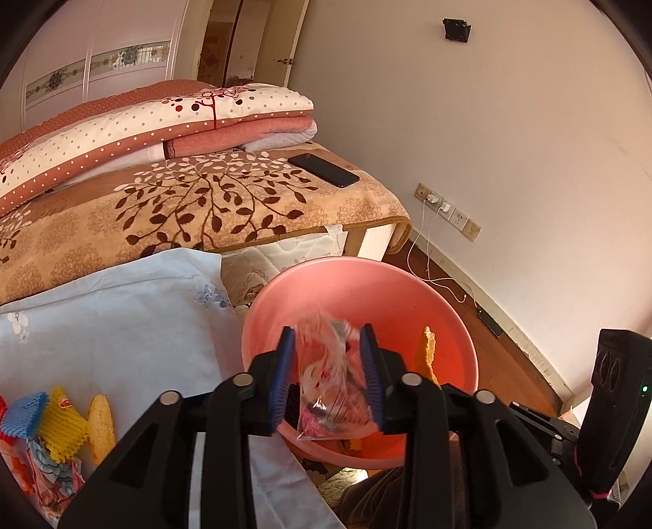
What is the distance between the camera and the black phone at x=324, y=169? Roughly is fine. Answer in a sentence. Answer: Looking through the camera, the black phone at x=324, y=169 is about 508 millimetres away.
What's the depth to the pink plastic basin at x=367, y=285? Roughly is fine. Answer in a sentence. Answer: The range from the camera to the pink plastic basin at x=367, y=285 is 305 millimetres.
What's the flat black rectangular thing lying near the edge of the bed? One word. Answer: Phone
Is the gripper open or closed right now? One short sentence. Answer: The gripper is partly open, with a clear plastic packet between its fingers.
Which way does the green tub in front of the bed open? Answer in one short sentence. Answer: The tub is pink rather than green, and it opens upward.
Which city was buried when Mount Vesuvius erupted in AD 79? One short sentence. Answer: Pompeii was buried by the eruption, along with nearby towns such as Herculaneum.
